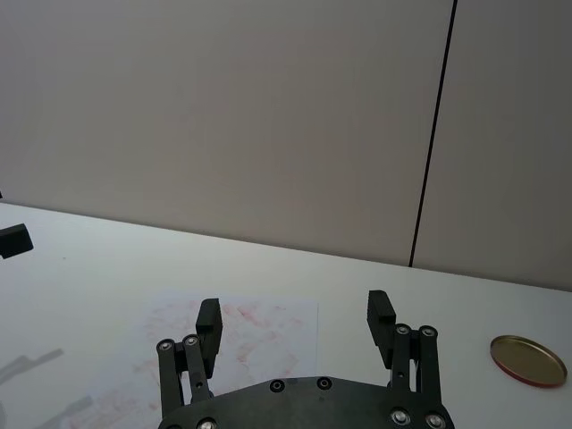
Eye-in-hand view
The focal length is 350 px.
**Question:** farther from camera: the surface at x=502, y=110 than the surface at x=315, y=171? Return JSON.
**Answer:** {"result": false}

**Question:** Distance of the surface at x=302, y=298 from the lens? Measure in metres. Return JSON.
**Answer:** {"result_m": 0.446}

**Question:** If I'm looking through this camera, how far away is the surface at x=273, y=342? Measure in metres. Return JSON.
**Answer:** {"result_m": 0.371}

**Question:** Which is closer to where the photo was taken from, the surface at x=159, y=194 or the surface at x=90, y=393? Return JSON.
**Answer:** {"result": "surface at x=90, y=393"}

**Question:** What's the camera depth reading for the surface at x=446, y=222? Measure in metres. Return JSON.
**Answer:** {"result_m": 0.527}

